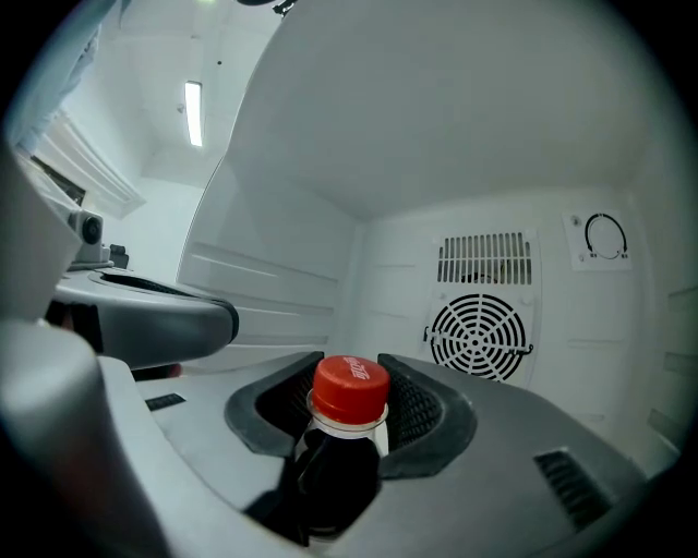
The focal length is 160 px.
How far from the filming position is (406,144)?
10.7cm

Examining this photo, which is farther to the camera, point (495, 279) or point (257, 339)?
point (257, 339)

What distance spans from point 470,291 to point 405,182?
0.126 meters

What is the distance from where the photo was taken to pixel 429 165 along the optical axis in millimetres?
121

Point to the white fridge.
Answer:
(273,218)

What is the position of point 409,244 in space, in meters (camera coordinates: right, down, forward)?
(0.069, -0.036, 0.200)

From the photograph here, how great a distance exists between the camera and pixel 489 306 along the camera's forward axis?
0.123 m

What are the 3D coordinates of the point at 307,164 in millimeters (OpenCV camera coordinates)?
(-48, -109, 142)

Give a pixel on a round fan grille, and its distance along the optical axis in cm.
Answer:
(478, 336), 12.4 cm

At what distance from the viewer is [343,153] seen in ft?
0.413

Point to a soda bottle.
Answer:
(346, 436)

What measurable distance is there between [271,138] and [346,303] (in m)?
0.224

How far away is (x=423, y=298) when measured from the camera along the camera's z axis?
0.175 meters

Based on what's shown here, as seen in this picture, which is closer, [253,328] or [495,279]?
[495,279]

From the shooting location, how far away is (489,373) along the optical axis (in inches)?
4.33

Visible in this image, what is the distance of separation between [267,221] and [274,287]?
75 millimetres

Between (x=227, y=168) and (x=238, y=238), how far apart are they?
0.080 metres

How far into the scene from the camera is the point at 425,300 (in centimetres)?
17.2

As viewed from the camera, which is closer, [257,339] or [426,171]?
[426,171]

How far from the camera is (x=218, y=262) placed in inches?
5.41
